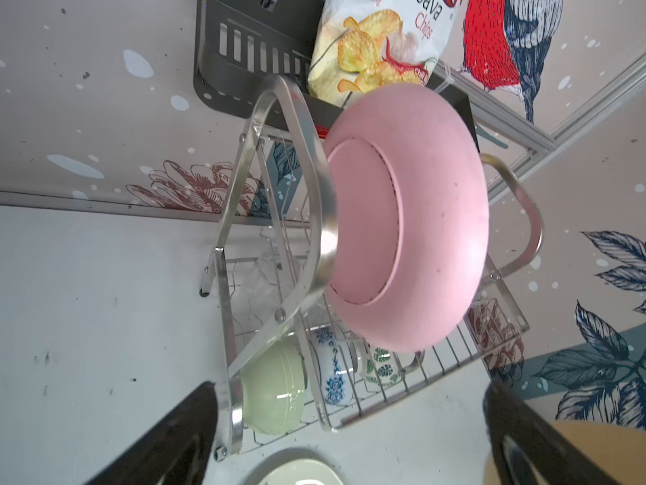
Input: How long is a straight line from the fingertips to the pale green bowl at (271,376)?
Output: 276 millimeters
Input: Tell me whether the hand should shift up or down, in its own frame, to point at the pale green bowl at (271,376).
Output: down
